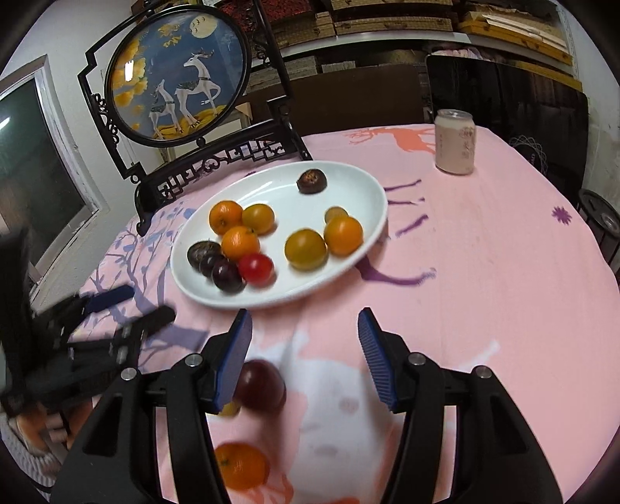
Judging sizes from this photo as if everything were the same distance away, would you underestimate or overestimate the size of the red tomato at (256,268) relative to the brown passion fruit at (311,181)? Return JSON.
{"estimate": "overestimate"}
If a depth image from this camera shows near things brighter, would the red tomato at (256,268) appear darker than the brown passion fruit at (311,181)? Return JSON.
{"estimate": "no"}
